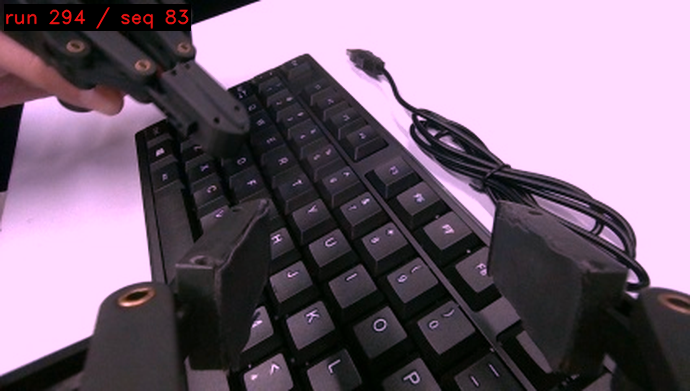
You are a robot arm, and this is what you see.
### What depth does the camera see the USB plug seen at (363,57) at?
10 inches

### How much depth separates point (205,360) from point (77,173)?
7 inches

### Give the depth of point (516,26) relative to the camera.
10 inches

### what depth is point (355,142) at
7 inches

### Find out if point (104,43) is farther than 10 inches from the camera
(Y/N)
N

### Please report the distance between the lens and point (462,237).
5 inches

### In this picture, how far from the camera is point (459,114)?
8 inches

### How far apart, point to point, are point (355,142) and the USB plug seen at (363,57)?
4 inches

